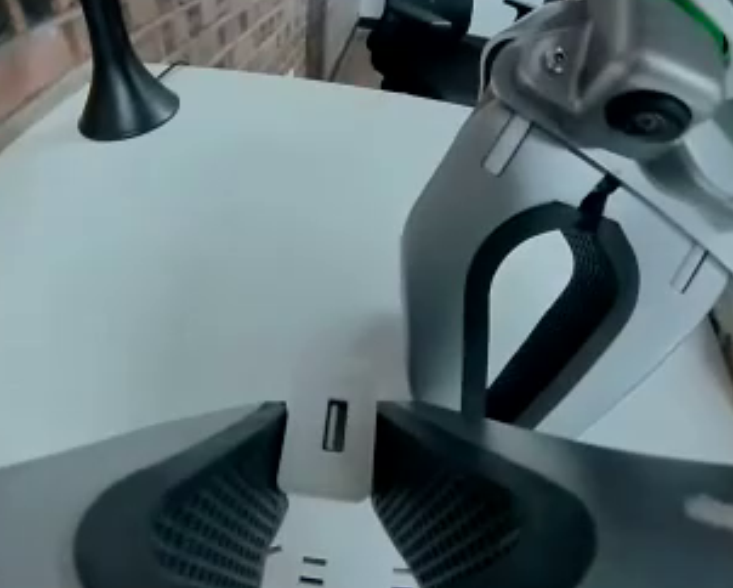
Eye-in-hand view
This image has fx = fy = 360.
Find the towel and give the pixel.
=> No towel visible.
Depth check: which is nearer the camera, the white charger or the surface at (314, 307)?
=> The white charger.
